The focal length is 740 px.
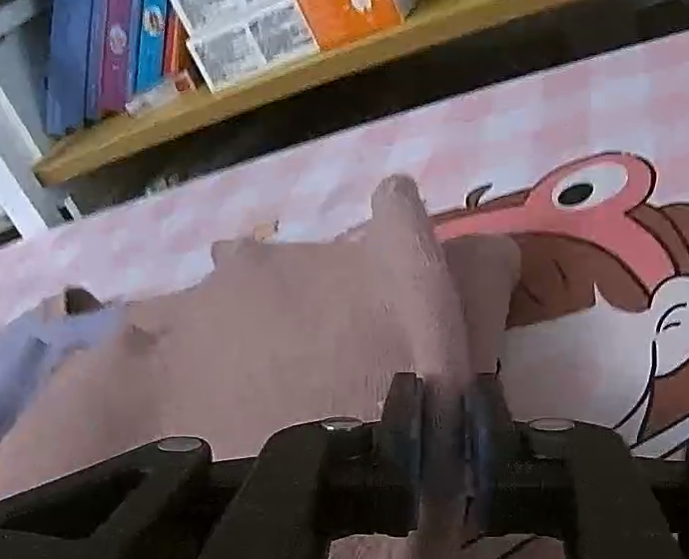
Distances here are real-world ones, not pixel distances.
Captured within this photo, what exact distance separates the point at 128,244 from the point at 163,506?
0.386m

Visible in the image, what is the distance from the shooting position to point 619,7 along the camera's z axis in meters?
0.502

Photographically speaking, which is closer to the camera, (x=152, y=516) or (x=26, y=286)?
(x=152, y=516)

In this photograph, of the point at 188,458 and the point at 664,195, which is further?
the point at 664,195

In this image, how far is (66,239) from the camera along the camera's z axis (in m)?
0.516

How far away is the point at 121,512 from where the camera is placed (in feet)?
0.248

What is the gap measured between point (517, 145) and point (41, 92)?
1.503 feet

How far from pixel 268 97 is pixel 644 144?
258 mm

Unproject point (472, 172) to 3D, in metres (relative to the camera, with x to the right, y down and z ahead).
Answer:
(0.054, -0.045, 0.309)

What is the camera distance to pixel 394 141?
377mm

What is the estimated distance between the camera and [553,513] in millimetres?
87

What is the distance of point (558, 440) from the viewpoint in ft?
0.301

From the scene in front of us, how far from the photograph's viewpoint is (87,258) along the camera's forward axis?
462mm

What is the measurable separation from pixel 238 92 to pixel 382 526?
15.85 inches

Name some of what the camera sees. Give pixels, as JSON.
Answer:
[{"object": "pink fabric", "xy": [361, 317]}]

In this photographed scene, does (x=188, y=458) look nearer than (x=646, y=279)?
Yes

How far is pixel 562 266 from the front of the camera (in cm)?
23.0

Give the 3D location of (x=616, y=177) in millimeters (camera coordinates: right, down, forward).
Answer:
(97, -36, 254)
